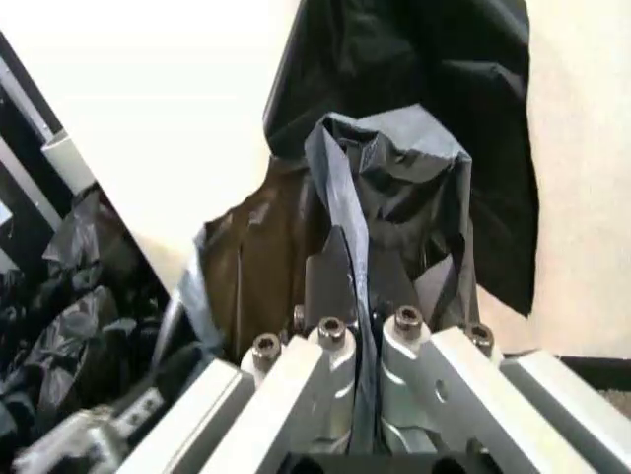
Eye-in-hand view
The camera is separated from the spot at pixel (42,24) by 49.0cm.
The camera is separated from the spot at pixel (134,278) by 69.2cm.
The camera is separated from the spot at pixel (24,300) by 70.1cm.
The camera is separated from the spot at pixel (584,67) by 28.8cm.
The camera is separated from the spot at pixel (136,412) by 23.2cm.
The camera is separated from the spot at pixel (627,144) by 30.2cm.
